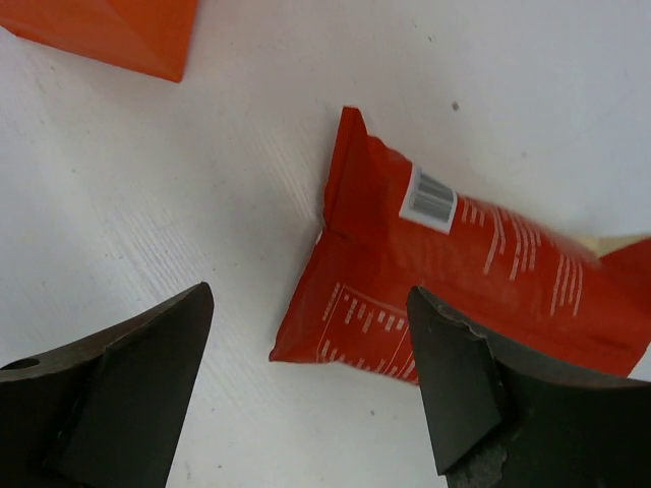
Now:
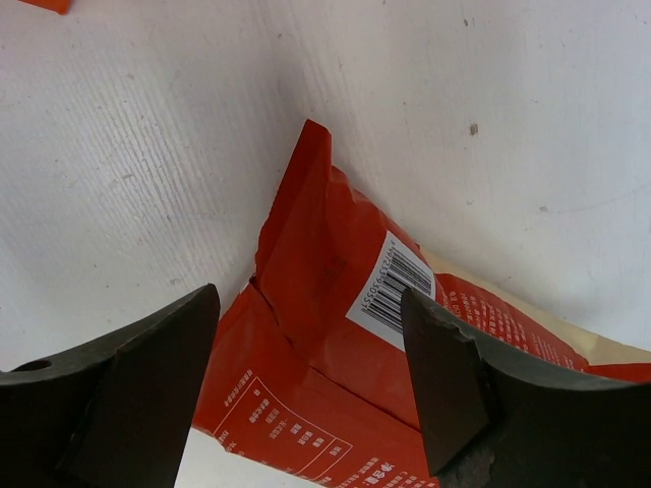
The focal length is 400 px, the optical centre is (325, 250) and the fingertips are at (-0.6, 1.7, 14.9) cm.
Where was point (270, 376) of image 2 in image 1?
[354, 280]
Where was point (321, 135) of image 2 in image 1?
[356, 114]
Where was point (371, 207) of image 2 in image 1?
[399, 154]
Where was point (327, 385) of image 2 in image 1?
[397, 272]
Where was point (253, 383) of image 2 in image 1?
[342, 292]
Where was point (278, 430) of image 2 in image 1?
[368, 323]
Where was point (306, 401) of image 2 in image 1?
[385, 288]
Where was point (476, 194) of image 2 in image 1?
[471, 152]
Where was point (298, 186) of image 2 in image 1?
[346, 151]
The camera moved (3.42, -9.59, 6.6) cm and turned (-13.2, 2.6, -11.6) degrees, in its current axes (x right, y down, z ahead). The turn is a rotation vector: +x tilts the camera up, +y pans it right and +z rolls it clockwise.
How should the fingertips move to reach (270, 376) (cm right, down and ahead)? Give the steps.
In image 1: (354, 280)
Lens distortion: small
Corrected for the turn = (354, 280) rotated by (13.2, -2.6, 11.6) degrees = (339, 191)
Parallax in y = 191 - 376 = -185 px
Pixels from centre = 191 - 250 = -59 px
Depth = (focal length * move down - pixels from centre * move ahead) / parallax = (400 * (-9.59) - (-59) * 6.6) / (-185) = (-3836 - (-389.4)) / (-185) = -3446.6 / (-185) = 18.6 cm
Right of the camera = (x - centre x) * depth / focal length = (270 - 325) * 18.6 / 400 = -2.6 cm
Down from the camera = (y - centre y) * depth / focal length = (376 - 250) * 18.6 / 400 = 5.9 cm
From the fingertips = (right, down, depth) - fingertips = (-2.6, 5.9, 18.6) - (-0.6, 1.7, 14.9) = (-2.0, 4.2, 3.7) cm
Between the fingers? no
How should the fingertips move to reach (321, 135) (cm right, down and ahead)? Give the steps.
In image 1: (356, 114)
Lens distortion: small
Corrected for the turn = (356, 114) rotated by (13.2, -2.6, 11.6) degrees = (380, 10)
Parallax in y = 10 - 135 = -125 px
Pixels from centre = 10 - 250 = -240 px
Depth = (focal length * move down - pixels from centre * move ahead) / parallax = (400 * (-9.59) - (-240) * 6.6) / (-125) = (-3836 - (-1584)) / (-125) = -2252 / (-125) = 18.0 cm
Right of the camera = (x - centre x) * depth / focal length = (321 - 325) * 18.0 / 400 = -0.2 cm
Down from the camera = (y - centre y) * depth / focal length = (135 - 250) * 18.0 / 400 = -5.2 cm
From the fingertips = (right, down, depth) - fingertips = (-0.2, -5.2, 18.0) - (-0.6, 1.7, 14.9) = (0.4, -6.9, 3.1) cm
Between the fingers? no
